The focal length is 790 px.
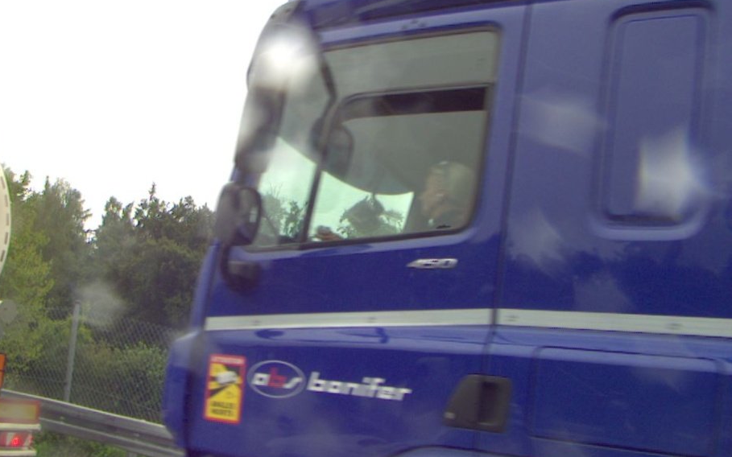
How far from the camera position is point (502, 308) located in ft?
8.62

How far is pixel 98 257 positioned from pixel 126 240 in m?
2.92

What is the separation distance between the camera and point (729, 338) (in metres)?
2.46

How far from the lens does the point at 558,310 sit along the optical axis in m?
2.56

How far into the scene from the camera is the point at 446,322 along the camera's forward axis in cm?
267

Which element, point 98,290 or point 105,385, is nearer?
point 105,385

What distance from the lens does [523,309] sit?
8.44 ft

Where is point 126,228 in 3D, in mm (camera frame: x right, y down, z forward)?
(-22045, -208, 71869)

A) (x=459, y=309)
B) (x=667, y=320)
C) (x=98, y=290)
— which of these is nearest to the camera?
(x=667, y=320)

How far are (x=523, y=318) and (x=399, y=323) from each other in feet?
1.29

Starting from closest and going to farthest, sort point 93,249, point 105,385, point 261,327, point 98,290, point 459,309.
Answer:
point 459,309 < point 261,327 < point 105,385 < point 98,290 < point 93,249

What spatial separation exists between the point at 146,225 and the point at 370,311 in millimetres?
63754

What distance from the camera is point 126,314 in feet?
196

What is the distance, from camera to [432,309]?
2.68 meters

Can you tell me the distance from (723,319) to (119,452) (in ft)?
23.3

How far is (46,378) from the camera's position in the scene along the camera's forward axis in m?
40.9

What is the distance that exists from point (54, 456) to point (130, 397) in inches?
1323

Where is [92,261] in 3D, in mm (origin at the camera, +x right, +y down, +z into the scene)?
(-24698, 2646, 69544)

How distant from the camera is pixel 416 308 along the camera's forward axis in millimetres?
2714

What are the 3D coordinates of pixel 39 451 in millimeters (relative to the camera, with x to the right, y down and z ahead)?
(-3603, 2355, 8163)

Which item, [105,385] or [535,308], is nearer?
[535,308]

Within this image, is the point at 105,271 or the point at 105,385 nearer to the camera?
the point at 105,385

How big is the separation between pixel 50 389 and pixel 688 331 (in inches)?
1694
